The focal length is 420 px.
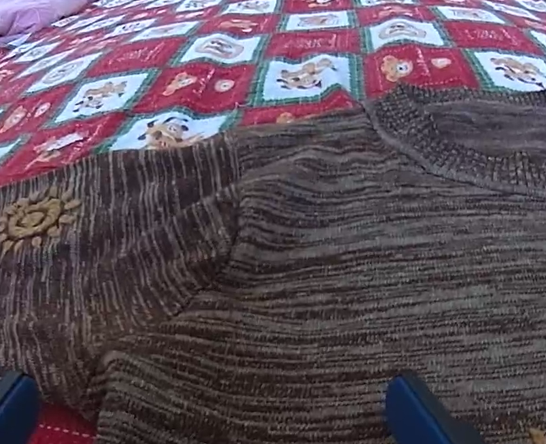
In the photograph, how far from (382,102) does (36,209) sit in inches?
8.48

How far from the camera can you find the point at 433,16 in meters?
0.42

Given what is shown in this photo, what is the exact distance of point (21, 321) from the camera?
0.15m

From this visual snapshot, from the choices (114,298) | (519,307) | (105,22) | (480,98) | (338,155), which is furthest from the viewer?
(105,22)

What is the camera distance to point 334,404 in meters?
0.12

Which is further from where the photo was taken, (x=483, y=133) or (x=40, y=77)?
(x=40, y=77)

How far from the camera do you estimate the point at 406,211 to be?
0.577 ft

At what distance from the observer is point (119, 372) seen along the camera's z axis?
0.378 ft

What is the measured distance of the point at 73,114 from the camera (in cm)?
33.6

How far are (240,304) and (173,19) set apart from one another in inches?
21.69

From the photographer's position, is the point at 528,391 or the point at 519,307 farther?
the point at 519,307

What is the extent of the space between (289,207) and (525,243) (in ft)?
0.34

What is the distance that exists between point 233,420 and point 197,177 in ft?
0.41

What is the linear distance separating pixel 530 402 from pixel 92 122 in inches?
13.11

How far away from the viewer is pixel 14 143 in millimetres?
313

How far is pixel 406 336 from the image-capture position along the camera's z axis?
132 millimetres

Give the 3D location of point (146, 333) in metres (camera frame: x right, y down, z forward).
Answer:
(-0.043, 0.039, 0.136)

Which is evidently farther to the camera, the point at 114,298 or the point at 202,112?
the point at 202,112

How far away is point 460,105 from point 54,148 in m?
0.28

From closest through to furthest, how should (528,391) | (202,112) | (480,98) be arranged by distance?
(528,391)
(480,98)
(202,112)

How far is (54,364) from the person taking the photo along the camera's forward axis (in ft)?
0.43

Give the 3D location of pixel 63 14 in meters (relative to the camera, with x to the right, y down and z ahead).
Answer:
(-0.492, -0.529, 0.843)

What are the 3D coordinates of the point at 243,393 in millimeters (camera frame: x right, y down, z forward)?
(-8, 54, 124)
